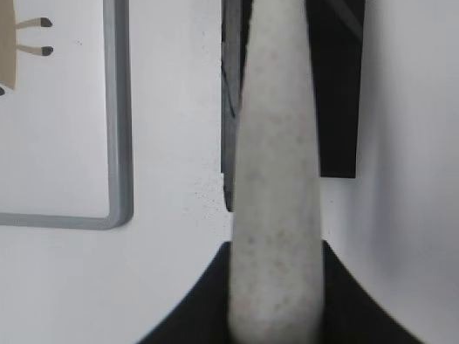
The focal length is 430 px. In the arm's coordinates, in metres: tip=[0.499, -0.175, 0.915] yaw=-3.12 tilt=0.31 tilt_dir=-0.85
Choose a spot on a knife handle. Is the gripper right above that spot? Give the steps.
Knife handle: at (274, 216)
Where the gripper would land: (275, 279)
Error right in the picture ≈ 0.006 m
Error up in the picture ≈ 0.027 m
Picture right, in the arm's axes = (cos(yaw), sin(yaw)) = (cos(-3.12), sin(-3.12)) = (-1.000, -0.022)
Picture up, in the arm's axes = (-sin(yaw), cos(yaw)) = (0.022, -1.000)
Move = error right × picture right + error up × picture up = 0.006 × (-1.000, -0.022) + 0.027 × (0.022, -1.000) = (-0.005, -0.027) m
New position = tip + move = (0.499, -0.175) + (-0.005, -0.027) = (0.494, -0.202) m
Distance to move = √((-0.005)² + (-0.027)²) = 0.027 m
Lined up (within 0.02 m)? 0.027 ≥ 0.02, so no
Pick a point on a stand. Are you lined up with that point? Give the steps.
Stand: at (339, 93)
Where the gripper would land: (275, 279)
Error right in the picture ≈ 0.012 m
Error up in the picture ≈ 0.054 m
Picture right, in the arm's axes = (cos(yaw), sin(yaw)) = (cos(-3.12), sin(-3.12)) = (-1.000, -0.022)
Picture up, in the arm's axes = (-sin(yaw), cos(yaw)) = (0.022, -1.000)
Move = error right × picture right + error up × picture up = 0.012 × (-1.000, -0.022) + 0.054 × (0.022, -1.000) = (-0.011, -0.054) m
New position = tip + move = (0.499, -0.175) + (-0.011, -0.054) = (0.488, -0.229) m
Distance to move = √((-0.011)² + (-0.054)²) = 0.055 m
Lined up (within 0.02 m)? 0.055 ≥ 0.02, so no
